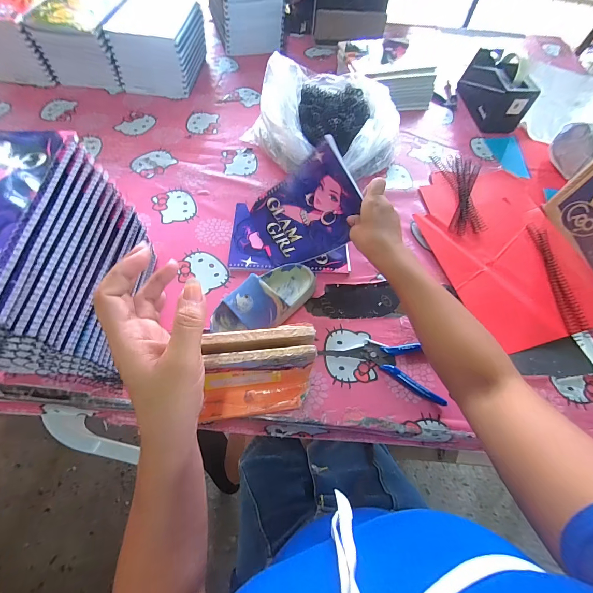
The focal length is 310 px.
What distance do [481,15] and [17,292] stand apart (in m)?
2.100

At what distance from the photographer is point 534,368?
454mm

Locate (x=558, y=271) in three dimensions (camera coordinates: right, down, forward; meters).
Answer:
(0.434, -0.040, 0.527)

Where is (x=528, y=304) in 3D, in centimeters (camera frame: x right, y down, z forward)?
(36.9, 1.4, 50.2)

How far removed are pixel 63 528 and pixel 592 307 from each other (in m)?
1.527

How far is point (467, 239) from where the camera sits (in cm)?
56.4

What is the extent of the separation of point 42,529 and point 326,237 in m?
1.309

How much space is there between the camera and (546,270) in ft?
1.754

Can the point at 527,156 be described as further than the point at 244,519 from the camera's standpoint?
Yes

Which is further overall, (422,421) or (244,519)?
(244,519)

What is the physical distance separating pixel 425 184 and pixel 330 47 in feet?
1.920

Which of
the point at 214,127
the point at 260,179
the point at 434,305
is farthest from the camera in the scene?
the point at 214,127

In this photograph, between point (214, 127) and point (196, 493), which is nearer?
point (196, 493)

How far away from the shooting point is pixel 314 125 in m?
0.587

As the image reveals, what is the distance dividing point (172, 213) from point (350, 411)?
0.449 metres

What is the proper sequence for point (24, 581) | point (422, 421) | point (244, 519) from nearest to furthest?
point (422, 421)
point (244, 519)
point (24, 581)

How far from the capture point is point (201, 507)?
26.4 centimetres

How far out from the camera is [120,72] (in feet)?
2.286

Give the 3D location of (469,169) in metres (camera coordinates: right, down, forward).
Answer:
(0.355, -0.262, 0.654)

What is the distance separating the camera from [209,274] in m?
0.490

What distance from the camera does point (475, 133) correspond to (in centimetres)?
73.3

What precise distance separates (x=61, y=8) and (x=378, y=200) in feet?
2.681

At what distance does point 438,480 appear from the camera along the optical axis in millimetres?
1105
